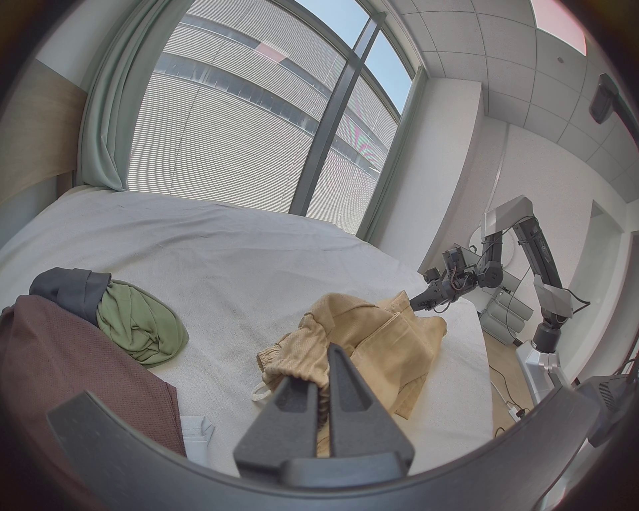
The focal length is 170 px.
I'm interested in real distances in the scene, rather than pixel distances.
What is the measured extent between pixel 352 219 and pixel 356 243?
943mm

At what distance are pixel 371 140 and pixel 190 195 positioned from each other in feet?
6.01

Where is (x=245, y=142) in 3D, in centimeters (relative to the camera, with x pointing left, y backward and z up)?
(50.2, -100.2, 78.1)

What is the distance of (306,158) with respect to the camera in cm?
141.1

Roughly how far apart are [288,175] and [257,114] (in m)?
0.55

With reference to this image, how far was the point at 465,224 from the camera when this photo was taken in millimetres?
1973

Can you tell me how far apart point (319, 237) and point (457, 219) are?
2.28m

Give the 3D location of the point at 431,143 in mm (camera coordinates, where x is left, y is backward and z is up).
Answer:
(-1388, -1656, 1392)

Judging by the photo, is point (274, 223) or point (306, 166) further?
point (306, 166)

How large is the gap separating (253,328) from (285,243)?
1.483ft

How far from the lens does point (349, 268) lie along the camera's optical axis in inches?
26.46

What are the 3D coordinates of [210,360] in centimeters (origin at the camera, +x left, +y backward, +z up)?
(14.0, -18.0, -13.7)

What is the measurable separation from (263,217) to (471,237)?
2660mm

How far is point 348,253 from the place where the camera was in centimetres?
90.1

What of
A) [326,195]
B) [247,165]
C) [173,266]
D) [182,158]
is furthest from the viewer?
[326,195]

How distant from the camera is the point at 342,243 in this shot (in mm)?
1038

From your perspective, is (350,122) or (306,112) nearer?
(306,112)

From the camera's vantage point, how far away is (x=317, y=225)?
1.33 m

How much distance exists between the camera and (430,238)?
5.791 ft

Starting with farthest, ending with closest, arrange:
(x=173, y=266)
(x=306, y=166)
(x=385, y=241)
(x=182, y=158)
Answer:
1. (x=385, y=241)
2. (x=306, y=166)
3. (x=182, y=158)
4. (x=173, y=266)

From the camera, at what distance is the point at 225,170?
100.4cm

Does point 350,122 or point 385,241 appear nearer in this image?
point 350,122

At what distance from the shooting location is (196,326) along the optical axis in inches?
8.47
